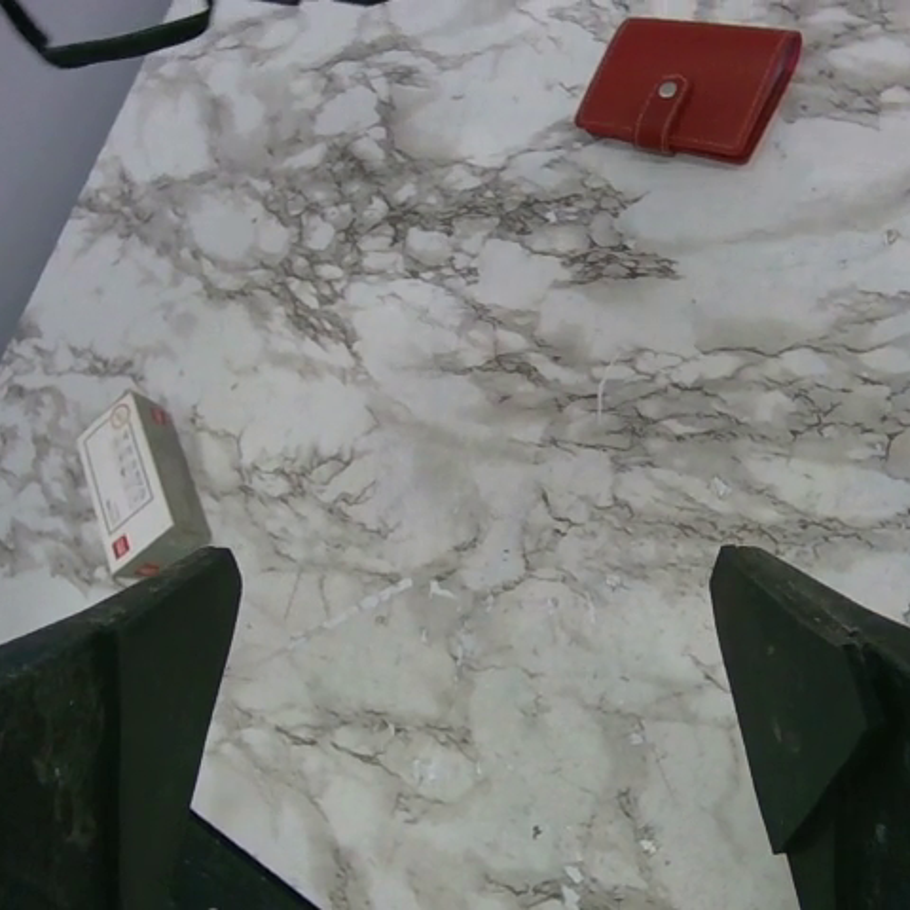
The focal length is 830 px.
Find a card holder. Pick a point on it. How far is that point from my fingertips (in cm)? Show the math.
Where the fingertips would meet: pixel (476, 562), depth ~ 14.9 cm
Card holder: pixel (689, 80), depth ~ 43.9 cm
Ahead = object depth - fingertip depth = 43.9 - 14.9 = 29.0 cm
Right of the fingertips ~ 10.1 cm
Down from the fingertips ~ -22.2 cm
Total distance = sqrt(ahead**2 + right**2 + down**2) = sqrt(29.0**2 + 10.1**2 + (-22.2)**2) = 37.9 cm
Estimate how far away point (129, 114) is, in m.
0.702
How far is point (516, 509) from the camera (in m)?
0.438
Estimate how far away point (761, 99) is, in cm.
41.9
